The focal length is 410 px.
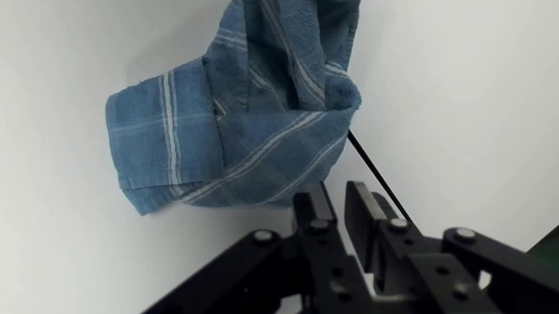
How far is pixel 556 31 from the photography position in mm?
524

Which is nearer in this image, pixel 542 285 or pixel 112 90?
pixel 542 285

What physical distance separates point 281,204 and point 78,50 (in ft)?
0.81

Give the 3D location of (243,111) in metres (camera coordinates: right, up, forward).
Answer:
(-0.034, 0.043, 0.387)

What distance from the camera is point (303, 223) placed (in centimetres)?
13.6

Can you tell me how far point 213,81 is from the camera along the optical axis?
379 mm

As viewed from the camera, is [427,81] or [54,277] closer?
[54,277]

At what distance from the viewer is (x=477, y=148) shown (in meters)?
0.55

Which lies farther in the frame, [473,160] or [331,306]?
[473,160]

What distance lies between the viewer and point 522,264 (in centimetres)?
11.2

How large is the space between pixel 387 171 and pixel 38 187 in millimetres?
389

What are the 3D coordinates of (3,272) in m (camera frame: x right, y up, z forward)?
(-0.281, -0.117, 0.411)

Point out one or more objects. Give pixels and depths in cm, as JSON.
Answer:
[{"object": "blue cloth", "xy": [275, 150], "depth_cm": 38.1}, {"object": "counter", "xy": [35, 229], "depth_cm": 40.6}]

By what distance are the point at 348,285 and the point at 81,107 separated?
35.6 centimetres

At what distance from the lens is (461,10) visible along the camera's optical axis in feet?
1.53

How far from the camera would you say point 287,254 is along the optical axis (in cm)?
12.3

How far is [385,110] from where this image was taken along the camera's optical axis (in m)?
0.48

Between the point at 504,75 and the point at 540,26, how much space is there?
0.228 ft
